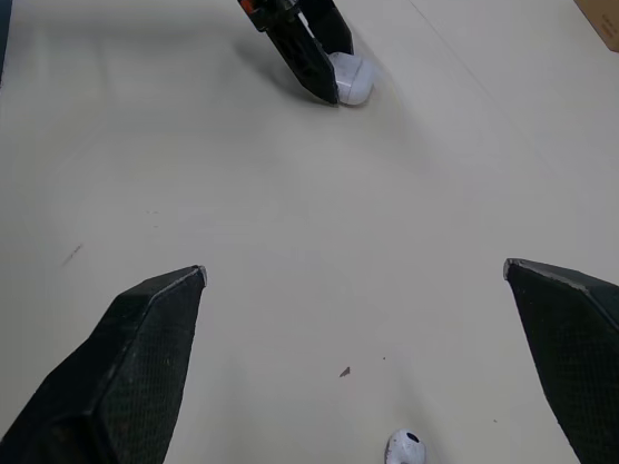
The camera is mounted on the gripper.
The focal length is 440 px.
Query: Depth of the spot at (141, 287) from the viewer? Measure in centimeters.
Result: 8.4 centimeters
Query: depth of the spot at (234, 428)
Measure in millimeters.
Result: 177 millimeters
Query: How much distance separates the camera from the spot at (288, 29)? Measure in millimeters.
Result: 308 millimeters
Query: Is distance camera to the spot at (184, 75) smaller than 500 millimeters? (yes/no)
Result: yes
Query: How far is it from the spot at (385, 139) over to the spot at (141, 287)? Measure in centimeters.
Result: 27.2 centimeters
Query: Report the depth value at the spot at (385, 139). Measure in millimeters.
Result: 328 millimeters
